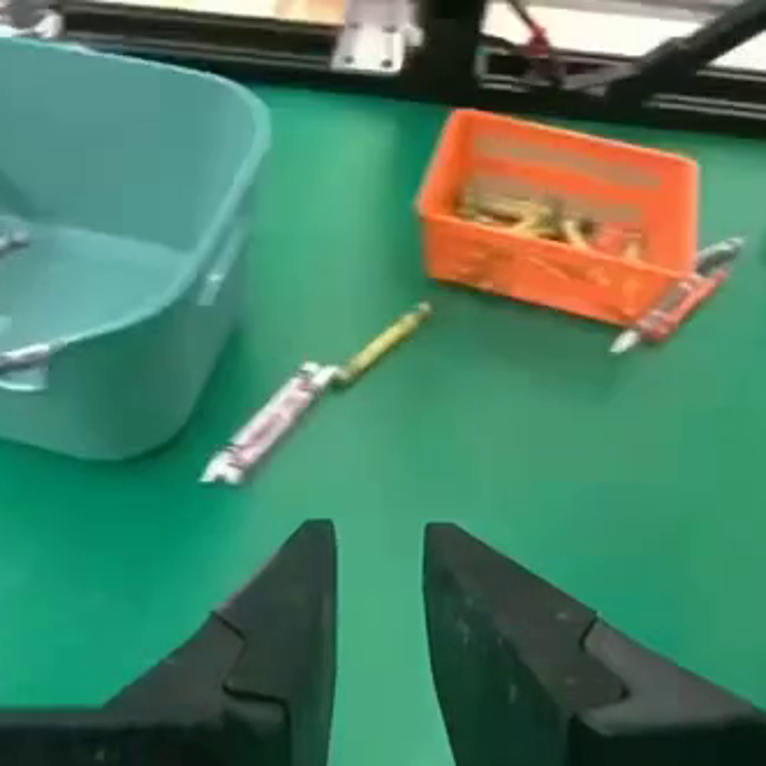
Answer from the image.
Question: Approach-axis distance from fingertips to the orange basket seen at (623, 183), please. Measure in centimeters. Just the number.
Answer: 40.4

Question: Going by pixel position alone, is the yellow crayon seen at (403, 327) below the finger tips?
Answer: no

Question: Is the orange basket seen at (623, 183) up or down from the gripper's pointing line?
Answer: up

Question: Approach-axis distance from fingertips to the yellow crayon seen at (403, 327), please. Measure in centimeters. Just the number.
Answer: 33.1

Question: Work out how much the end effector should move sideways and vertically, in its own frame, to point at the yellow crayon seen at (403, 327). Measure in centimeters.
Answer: 4.0 to the right, then 4.1 down

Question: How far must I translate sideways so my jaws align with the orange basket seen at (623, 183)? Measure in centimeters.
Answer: 18.6 to the right

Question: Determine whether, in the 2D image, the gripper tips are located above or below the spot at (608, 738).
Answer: above

